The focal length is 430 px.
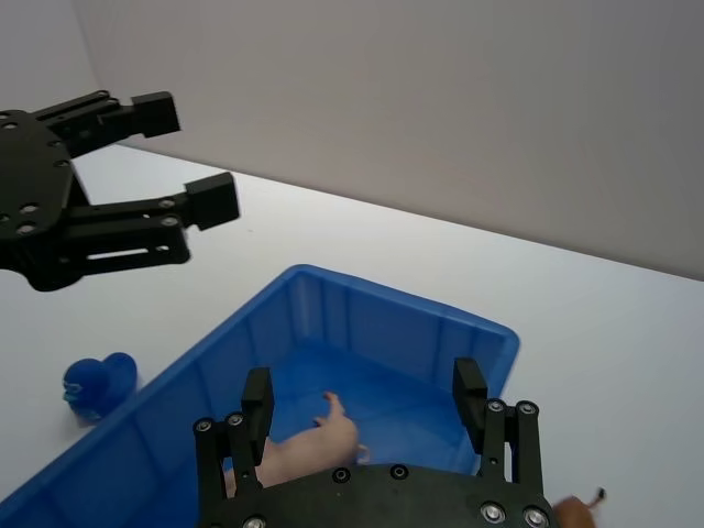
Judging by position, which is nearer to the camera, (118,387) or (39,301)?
(118,387)

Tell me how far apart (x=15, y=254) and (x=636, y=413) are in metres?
0.374

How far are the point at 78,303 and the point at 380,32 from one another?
1.408 ft

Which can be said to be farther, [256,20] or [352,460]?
[256,20]

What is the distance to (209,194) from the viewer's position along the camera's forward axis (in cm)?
16.3

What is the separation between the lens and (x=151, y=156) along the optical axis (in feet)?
2.444

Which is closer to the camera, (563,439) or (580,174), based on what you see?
(563,439)

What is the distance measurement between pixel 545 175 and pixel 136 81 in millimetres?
642

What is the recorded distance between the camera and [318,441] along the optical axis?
0.257 m

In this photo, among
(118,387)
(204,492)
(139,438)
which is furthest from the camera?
(118,387)

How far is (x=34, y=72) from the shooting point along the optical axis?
26.11 inches

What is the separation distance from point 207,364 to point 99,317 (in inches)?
8.17

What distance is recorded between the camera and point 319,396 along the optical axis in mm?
322

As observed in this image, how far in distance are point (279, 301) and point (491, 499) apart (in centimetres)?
24.2

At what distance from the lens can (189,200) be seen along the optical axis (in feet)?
0.528

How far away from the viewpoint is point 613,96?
0.404 meters

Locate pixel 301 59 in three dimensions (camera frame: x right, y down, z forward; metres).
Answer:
(-0.061, -0.258, 0.543)

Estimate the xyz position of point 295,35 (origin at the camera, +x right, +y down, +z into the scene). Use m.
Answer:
(-0.068, -0.282, 0.531)

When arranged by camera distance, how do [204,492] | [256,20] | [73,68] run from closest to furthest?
[204,492] → [256,20] → [73,68]

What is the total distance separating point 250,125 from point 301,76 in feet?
0.403

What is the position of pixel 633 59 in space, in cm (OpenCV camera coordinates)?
(25.3, -18.3, 38.4)

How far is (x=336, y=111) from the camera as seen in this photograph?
1.826 feet

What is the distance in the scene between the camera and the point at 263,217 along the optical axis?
1.847ft
